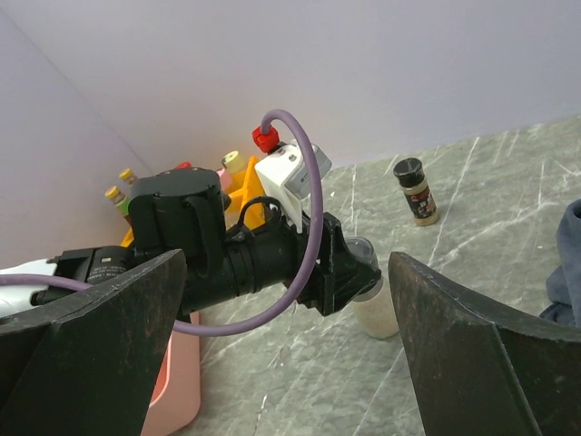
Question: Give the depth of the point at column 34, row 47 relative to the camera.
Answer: Roughly 80 cm

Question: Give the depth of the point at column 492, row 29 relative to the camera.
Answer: Roughly 53 cm

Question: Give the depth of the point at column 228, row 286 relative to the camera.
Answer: Roughly 30 cm

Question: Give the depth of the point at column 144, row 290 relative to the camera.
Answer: Roughly 11 cm

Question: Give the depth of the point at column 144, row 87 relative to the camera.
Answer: Roughly 82 cm

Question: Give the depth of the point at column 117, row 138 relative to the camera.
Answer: Roughly 95 cm

